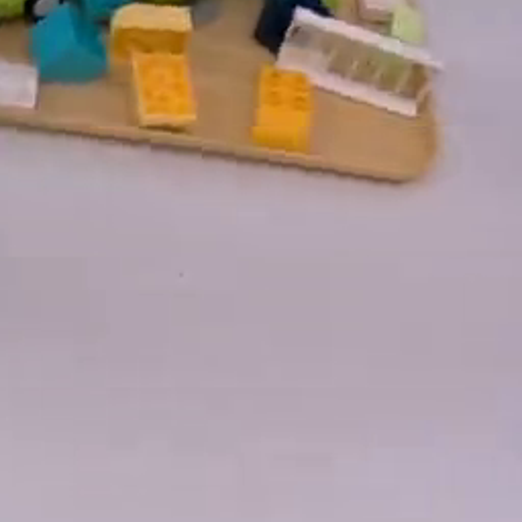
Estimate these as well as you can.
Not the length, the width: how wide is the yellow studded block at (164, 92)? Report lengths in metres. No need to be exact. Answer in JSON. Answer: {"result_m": 0.03}
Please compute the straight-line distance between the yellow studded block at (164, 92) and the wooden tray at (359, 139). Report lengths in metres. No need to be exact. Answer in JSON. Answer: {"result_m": 0.13}
